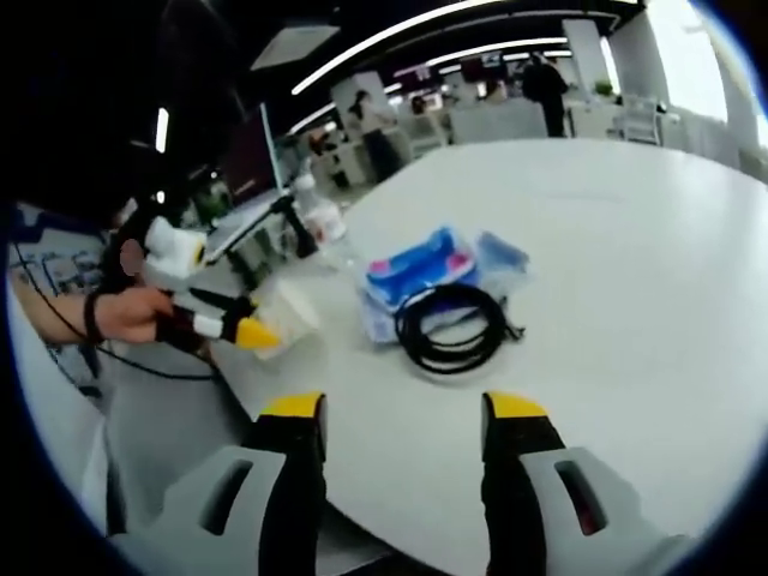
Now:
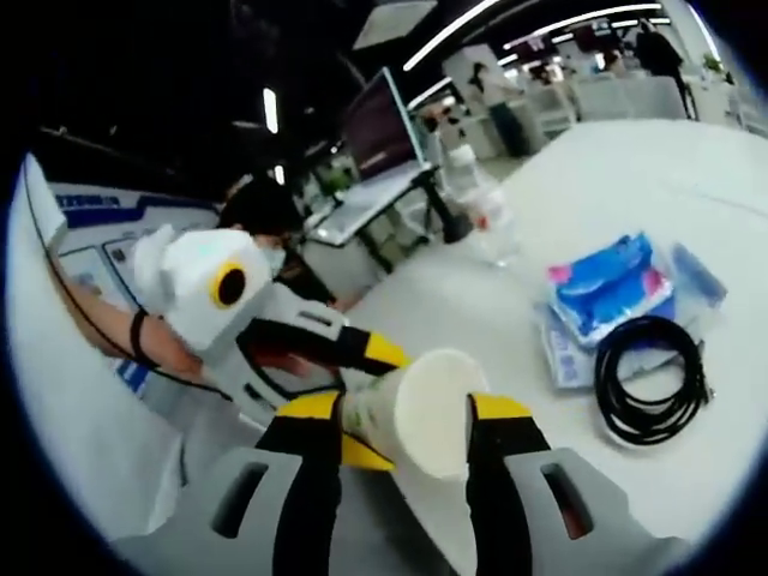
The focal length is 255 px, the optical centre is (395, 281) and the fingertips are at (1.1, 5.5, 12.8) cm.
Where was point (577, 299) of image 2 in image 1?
[386, 281]
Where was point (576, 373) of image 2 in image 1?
[387, 333]
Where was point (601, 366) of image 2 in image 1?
[402, 325]
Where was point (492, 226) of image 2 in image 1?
[327, 236]
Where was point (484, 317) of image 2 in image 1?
[322, 307]
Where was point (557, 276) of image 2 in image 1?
[377, 268]
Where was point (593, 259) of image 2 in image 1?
[409, 252]
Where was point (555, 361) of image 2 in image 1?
[368, 327]
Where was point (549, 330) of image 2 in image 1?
[364, 306]
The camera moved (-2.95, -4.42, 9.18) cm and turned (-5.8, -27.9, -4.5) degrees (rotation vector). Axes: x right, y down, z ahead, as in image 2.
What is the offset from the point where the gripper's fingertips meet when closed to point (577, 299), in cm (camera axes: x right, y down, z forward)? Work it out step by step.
Same point in image 1: (386, 281)
Lens distortion: too large to triangulate
Estimated depth ≈ 19.1 cm
Right of the camera ≈ 16.8 cm
Down from the camera ≈ 1.6 cm
Offset = (right, down, depth) − fingertips = (16.8, 1.6, 19.1) − (1.1, 5.5, 12.8) = (15.7, -3.9, 6.3) cm
If I closed now, would that point be between the fingertips? no
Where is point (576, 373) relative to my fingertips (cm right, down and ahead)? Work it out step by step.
Same point in image 1: (387, 333)
Lens distortion: too large to triangulate
Estimated depth ≈ 16.0 cm
Right of the camera ≈ 14.8 cm
Down from the camera ≈ 7.6 cm
Offset = (right, down, depth) − fingertips = (14.8, 7.6, 16.0) − (1.1, 5.5, 12.8) = (13.7, 2.1, 3.2) cm
If I closed now, would that point be between the fingertips? no
